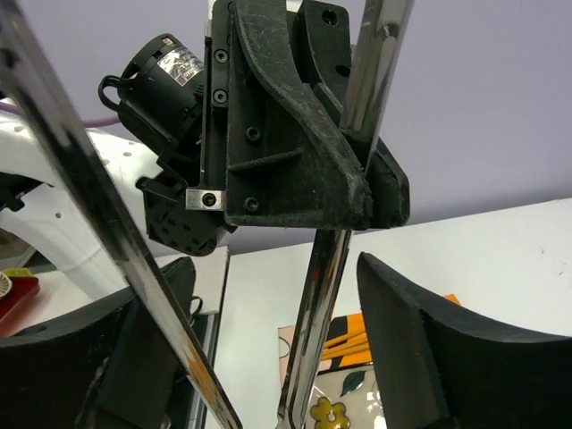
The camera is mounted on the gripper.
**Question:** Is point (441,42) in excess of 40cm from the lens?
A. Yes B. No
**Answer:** A

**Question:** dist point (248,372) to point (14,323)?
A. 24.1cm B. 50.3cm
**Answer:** B

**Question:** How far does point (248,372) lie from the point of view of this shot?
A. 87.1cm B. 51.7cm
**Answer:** B

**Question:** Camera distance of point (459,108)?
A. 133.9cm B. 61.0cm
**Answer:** B

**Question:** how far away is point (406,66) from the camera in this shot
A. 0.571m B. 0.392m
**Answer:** A

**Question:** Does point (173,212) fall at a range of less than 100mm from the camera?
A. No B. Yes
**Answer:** A

